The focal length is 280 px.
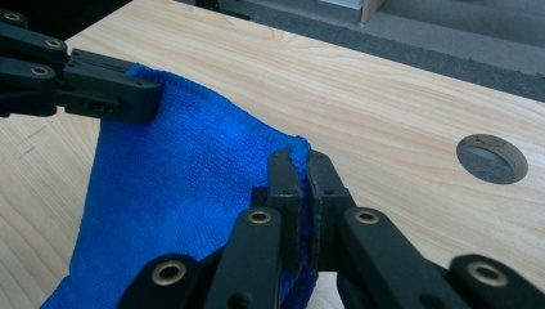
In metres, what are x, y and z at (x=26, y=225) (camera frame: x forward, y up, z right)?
(0.239, -0.062, -0.211)

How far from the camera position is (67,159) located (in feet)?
0.91

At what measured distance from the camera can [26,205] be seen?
0.25 meters

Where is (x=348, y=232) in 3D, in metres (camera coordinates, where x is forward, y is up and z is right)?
(0.063, -0.018, 0.018)

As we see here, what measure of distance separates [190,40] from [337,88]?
216 millimetres

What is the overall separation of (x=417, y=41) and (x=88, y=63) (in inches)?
55.33

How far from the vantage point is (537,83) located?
102.0 cm

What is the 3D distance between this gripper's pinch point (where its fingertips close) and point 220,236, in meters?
0.04

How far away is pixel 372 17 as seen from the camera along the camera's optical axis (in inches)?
54.70

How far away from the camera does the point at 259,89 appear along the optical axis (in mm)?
305

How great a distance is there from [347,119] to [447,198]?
0.11 metres

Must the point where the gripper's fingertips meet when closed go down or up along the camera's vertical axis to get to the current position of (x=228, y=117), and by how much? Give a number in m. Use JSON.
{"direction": "up", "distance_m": 0.023}

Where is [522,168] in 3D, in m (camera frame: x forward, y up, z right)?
(0.221, -0.011, 0.200)

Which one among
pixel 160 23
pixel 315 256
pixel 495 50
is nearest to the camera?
pixel 315 256

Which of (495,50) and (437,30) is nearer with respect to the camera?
(495,50)

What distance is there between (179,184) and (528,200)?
244 millimetres

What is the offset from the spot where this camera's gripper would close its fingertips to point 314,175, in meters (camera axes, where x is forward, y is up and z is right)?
(-0.028, 0.000, 0.004)

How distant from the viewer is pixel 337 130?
260 mm

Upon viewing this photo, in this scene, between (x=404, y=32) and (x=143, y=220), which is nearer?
(x=143, y=220)

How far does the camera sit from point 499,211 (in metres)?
0.20

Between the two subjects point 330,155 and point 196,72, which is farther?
point 196,72

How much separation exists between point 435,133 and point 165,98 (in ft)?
0.74

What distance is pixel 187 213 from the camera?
124 millimetres

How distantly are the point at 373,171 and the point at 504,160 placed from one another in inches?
4.37

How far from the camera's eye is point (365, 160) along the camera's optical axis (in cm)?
23.8

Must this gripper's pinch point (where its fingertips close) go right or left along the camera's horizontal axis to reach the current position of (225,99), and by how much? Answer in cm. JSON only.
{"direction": "left", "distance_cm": 3.1}

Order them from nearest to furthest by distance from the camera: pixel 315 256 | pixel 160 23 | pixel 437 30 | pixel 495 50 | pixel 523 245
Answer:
pixel 315 256
pixel 523 245
pixel 160 23
pixel 495 50
pixel 437 30
